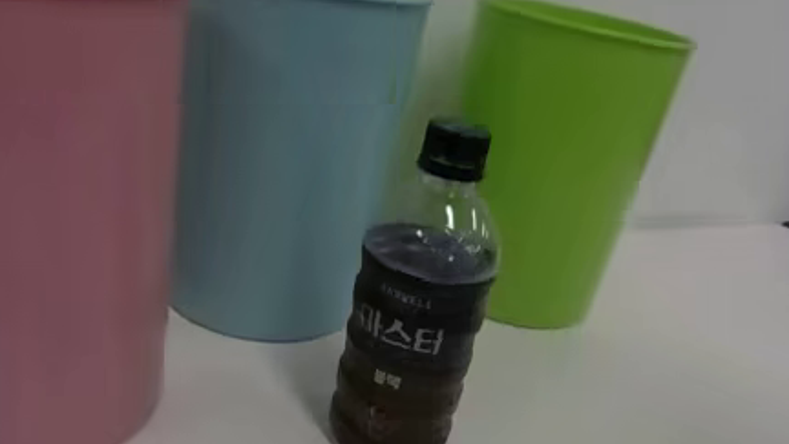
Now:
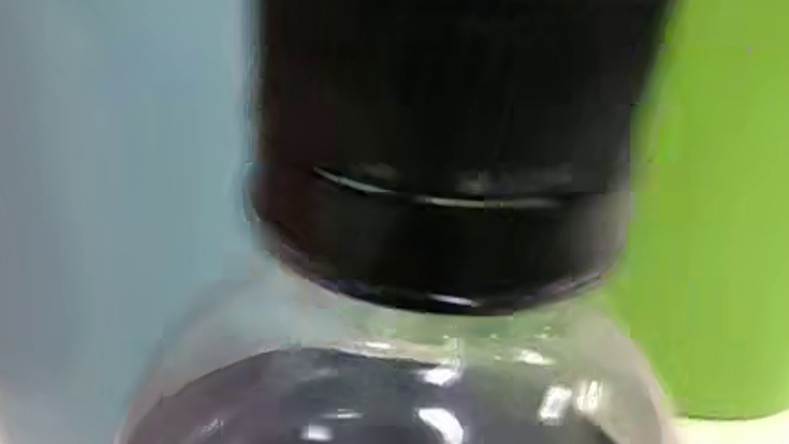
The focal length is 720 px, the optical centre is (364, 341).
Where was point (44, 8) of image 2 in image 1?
[284, 114]
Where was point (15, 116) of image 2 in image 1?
[259, 151]
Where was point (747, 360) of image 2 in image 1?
[546, 295]
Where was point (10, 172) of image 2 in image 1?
[249, 173]
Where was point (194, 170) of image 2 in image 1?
[321, 177]
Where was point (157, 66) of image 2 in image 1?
[318, 137]
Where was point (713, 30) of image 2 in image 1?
[521, 137]
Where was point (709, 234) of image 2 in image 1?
[524, 229]
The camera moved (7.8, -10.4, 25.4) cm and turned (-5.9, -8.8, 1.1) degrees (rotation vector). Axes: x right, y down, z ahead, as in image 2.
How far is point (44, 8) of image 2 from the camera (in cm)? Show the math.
Same point in image 1: (284, 114)
Lens distortion: small
Corrected for the turn = (284, 114) rotated by (5.9, 8.8, -1.1) degrees = (389, 32)
Shift in x = 389 - 44 = 345 px
Pixels from centre = 389 - 364 = 25 px
Depth = (focal length * move right - pixels from centre * move ahead) / shift = (720 * 7.8 - 25 * 25.4) / 345 = (5616 - 635) / 345 = 4981 / 345 = 14.4 cm
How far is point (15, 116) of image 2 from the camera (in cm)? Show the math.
Same point in image 1: (259, 151)
Lens distortion: small
Corrected for the turn = (259, 151) rotated by (5.9, 8.8, -1.1) degrees = (364, 73)
Shift in x = 364 - 15 = 349 px
Pixels from centre = 364 - 364 = 0 px
Depth = (focal length * move right - pixels from centre * move ahead) / shift = (720 * 7.8 - 0 * 25.4) / 349 = (5616 - 0) / 349 = 5616 / 349 = 16.1 cm
